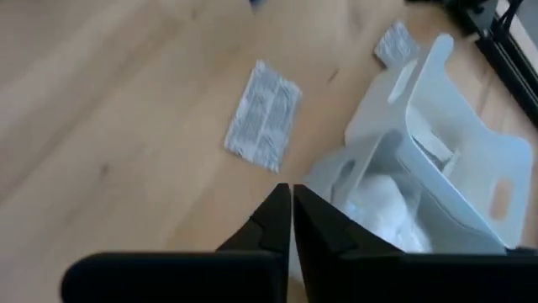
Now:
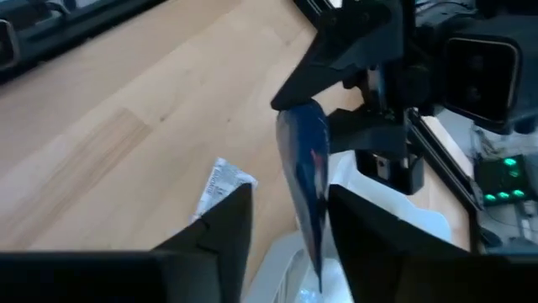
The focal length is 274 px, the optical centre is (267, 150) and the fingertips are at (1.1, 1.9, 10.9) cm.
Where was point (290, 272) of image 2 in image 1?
[336, 187]
